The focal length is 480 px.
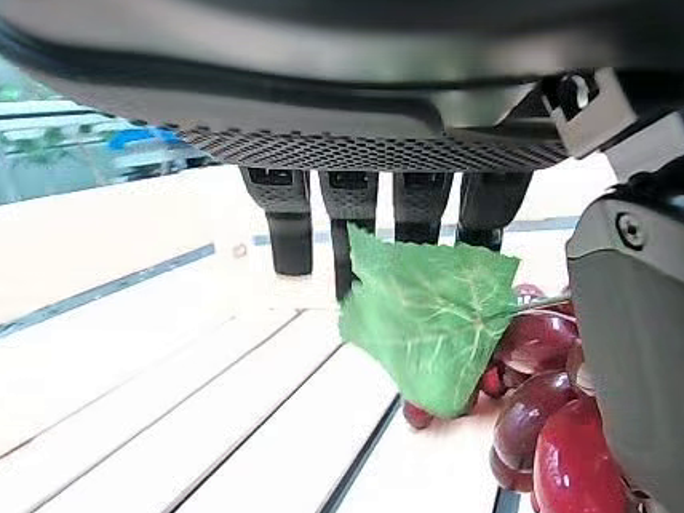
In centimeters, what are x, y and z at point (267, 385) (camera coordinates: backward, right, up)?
(-29.6, -4.5, -8.0)

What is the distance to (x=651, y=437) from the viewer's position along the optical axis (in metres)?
0.072

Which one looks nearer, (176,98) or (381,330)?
(176,98)

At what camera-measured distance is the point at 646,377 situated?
69 mm

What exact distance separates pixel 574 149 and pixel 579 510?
0.285 feet

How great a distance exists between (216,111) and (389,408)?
0.681 ft

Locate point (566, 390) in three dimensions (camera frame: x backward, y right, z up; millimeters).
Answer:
(-133, 65, -39)

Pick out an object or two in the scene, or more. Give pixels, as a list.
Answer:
- grapes [539, 419]

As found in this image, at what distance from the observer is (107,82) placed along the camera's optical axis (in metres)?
0.061

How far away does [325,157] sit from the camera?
8.1 cm

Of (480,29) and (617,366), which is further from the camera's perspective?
(617,366)

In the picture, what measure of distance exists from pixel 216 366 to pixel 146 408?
0.053m

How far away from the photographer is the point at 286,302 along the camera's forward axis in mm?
439

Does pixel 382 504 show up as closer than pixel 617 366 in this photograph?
No

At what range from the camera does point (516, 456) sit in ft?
0.445

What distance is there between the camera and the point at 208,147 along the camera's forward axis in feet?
0.267

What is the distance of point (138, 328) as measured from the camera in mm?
380

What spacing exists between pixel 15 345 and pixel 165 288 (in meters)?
0.118
